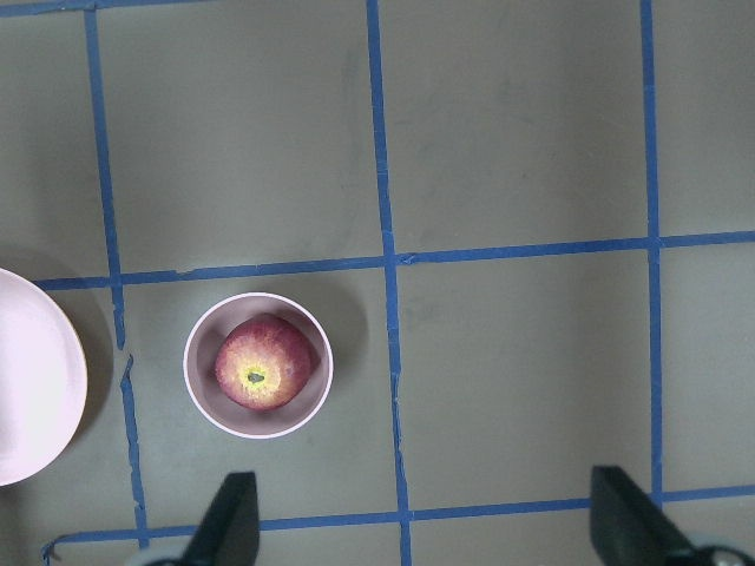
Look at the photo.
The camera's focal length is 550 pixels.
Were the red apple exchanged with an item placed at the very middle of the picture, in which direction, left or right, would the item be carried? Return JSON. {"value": "left"}
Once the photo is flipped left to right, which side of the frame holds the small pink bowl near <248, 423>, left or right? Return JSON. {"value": "right"}
